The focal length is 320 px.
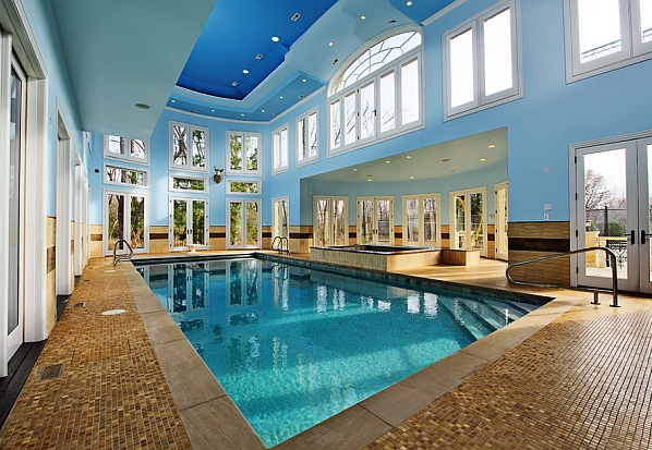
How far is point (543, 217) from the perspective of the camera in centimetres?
535

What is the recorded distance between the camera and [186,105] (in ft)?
38.0

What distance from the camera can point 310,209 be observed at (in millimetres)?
11923

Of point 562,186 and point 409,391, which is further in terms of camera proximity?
point 562,186

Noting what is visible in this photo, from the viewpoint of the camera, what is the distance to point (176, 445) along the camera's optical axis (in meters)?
1.35

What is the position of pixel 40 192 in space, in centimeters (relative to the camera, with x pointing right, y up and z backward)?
(-227, 26, -256)

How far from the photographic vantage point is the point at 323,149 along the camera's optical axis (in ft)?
34.5

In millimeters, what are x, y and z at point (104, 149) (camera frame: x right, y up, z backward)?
(-7140, 2422, -10350)

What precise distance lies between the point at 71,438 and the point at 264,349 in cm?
191

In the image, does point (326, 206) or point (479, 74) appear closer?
point (479, 74)

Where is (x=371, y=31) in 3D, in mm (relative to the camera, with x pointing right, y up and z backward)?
(1171, 5016, -8313)

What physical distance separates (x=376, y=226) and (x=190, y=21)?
10.9 meters

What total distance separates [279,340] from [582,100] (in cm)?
559

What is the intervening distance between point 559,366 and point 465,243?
950 centimetres

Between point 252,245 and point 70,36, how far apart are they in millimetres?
10685

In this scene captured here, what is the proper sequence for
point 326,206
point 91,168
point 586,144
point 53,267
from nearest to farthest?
point 53,267, point 586,144, point 91,168, point 326,206

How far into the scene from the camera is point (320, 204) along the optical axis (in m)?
12.4

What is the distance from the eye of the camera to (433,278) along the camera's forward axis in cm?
598

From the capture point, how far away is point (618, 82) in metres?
4.56

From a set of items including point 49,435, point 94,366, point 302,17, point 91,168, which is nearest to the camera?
point 49,435

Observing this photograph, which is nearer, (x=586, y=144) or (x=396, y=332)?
(x=396, y=332)

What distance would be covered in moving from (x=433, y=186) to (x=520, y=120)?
251 inches

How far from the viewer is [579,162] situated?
497 centimetres
